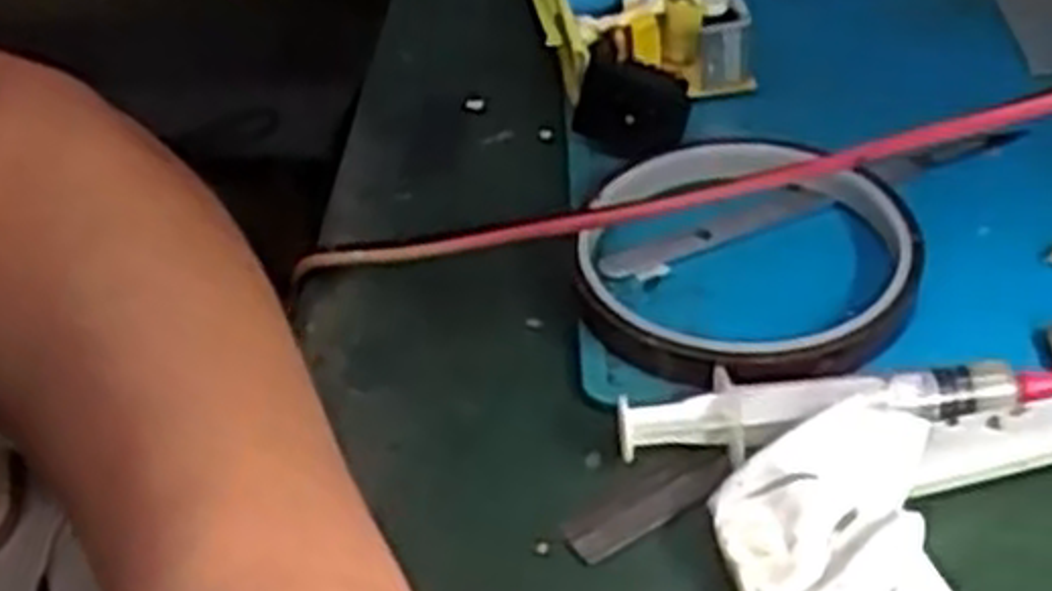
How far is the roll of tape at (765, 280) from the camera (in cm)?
35.5
